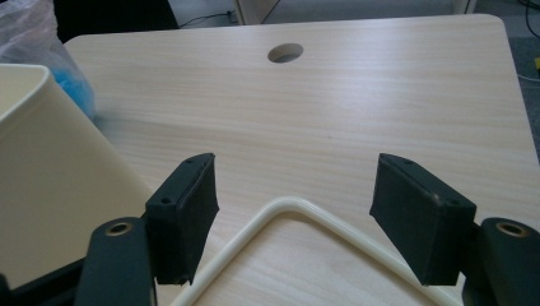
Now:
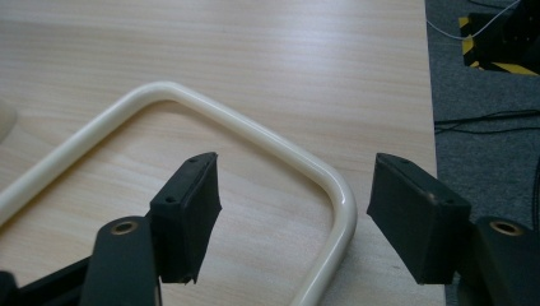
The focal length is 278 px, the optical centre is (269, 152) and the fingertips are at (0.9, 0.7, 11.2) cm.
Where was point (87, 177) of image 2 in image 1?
[233, 280]
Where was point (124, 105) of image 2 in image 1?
[262, 216]
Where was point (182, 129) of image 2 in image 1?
[303, 236]
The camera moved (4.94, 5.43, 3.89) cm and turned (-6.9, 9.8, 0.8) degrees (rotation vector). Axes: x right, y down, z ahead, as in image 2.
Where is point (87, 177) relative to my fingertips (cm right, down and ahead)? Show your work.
Same point in image 1: (233, 280)
Lens distortion: small
Without the rotation = (233, 280) rotated by (6.9, -9.8, -0.8) degrees = (188, 246)
Parallax in x = 188 - 87 = 101 px
Pixels from centre = 188 - 269 = -81 px
Depth = (focal length · move right - pixels from centre · move ahead) / parallax = (278 · 4.94 - (-81) · 3.89) / 101 = (1373.32 - (-315.09)) / 101 = 1688.41 / 101 = 16.7 cm
Right of the camera = (x - centre x) · depth / focal length = (87 - 269) · 16.7 / 278 = -10.9 cm
Down from the camera = (y - centre y) · depth / focal length = (177 - 152) · 16.7 / 278 = 1.5 cm
Offset = (right, down, depth) - fingertips = (-10.9, 1.5, 16.7) - (0.9, 0.7, 11.2) = (-11.8, 0.8, 5.5) cm
Between the fingers? no
